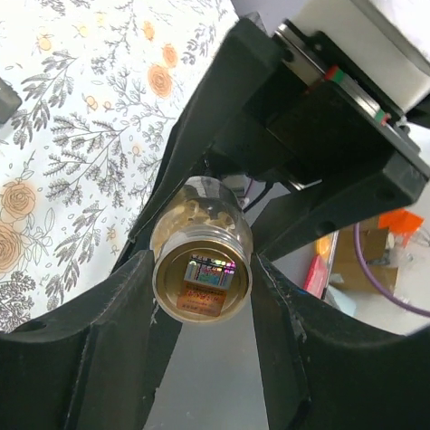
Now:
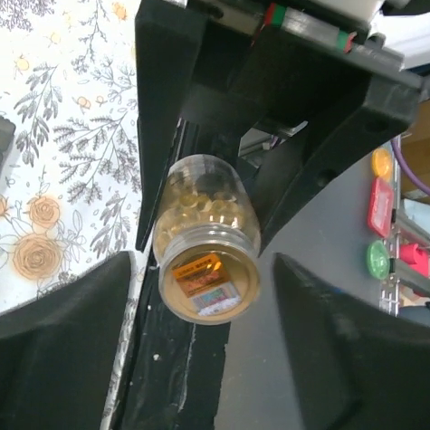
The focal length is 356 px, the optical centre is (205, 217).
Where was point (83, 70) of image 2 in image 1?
[100, 71]
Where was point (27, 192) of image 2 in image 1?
[7, 174]
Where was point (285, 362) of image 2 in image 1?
[205, 418]
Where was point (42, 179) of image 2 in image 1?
[26, 165]
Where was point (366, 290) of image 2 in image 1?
hidden
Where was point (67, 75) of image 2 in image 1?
[84, 70]
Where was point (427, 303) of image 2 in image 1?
hidden
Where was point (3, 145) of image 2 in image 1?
[2, 116]
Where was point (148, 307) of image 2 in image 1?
hidden
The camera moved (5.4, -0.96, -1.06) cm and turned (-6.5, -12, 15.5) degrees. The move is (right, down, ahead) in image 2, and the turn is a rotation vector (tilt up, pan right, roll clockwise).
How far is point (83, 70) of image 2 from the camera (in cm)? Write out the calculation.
Match in image 1: (100, 71)
Lens distortion: small
Without the rotation = (100, 71) rotated by (6.5, 12, -15.5) degrees = (133, 55)
Disparity in x = 133 - 83 = 50 px
Pixels from centre = 133 - 205 = -72 px
Depth = (focal length * move right - pixels from centre * move ahead) / disparity = (356 * 5.4 - (-72) * (-1.06)) / 50 = (1922.4 - 76.32) / 50 = 1846.08 / 50 = 36.9 cm
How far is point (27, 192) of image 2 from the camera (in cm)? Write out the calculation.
Match in image 1: (7, 174)
Lens distortion: small
Without the rotation = (7, 174) rotated by (6.5, 12, -15.5) degrees = (84, 180)
Disparity in x = 84 - 27 = 57 px
Pixels from centre = 84 - 205 = -121 px
Depth = (focal length * move right - pixels from centre * move ahead) / disparity = (356 * 5.4 - (-121) * (-1.06)) / 57 = (1922.4 - 128.26) / 57 = 1794.14 / 57 = 31.5 cm
